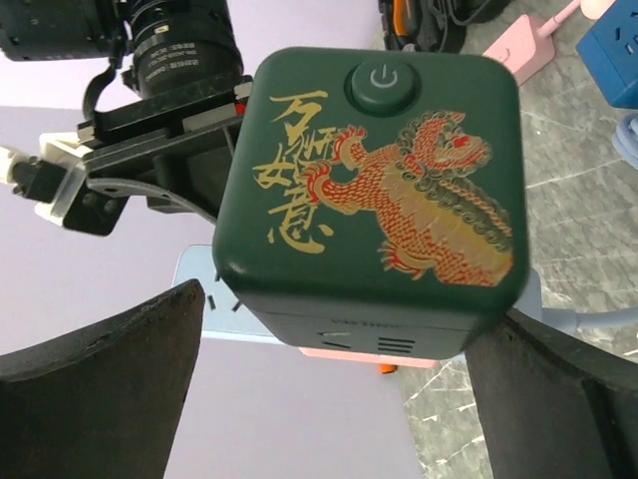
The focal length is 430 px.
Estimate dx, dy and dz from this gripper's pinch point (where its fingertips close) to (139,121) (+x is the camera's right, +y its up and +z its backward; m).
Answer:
(-0.091, 0.075, -0.063)

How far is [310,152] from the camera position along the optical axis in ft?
0.266

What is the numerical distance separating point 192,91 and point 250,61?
2.109 ft

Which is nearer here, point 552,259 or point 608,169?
point 608,169

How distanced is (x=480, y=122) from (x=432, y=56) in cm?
1.8

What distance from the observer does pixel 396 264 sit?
0.072 metres

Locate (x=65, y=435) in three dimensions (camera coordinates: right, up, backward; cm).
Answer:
(-4.5, -3.5, -8.0)

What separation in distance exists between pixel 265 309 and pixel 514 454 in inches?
2.68

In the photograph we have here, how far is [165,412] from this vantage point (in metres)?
0.121

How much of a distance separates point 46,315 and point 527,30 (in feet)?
2.359

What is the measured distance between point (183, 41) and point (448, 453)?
0.592 meters

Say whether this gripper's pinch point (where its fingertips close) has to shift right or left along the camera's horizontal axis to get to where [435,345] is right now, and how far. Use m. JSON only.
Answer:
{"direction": "right", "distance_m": 0.022}

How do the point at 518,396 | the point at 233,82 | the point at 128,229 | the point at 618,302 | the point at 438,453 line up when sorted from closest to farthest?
the point at 518,396, the point at 233,82, the point at 618,302, the point at 438,453, the point at 128,229

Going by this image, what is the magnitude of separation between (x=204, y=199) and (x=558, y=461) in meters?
0.184

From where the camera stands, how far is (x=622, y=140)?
0.965 feet

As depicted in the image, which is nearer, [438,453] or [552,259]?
[552,259]

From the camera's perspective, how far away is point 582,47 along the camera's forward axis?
0.939 ft

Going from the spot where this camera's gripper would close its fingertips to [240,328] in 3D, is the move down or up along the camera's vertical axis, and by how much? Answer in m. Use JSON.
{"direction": "down", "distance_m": 0.024}

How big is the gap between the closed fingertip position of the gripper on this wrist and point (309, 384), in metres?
0.579

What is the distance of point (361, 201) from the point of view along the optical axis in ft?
0.250

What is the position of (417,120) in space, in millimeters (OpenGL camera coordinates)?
(19, 23, -81)

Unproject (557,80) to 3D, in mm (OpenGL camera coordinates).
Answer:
(218, 146, -377)

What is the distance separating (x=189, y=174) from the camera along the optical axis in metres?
0.220

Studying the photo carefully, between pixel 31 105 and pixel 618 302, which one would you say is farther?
pixel 31 105

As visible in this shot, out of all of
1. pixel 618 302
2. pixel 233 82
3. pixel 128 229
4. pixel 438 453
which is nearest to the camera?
pixel 233 82

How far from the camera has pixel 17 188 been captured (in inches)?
9.81

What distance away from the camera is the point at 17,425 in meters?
0.069
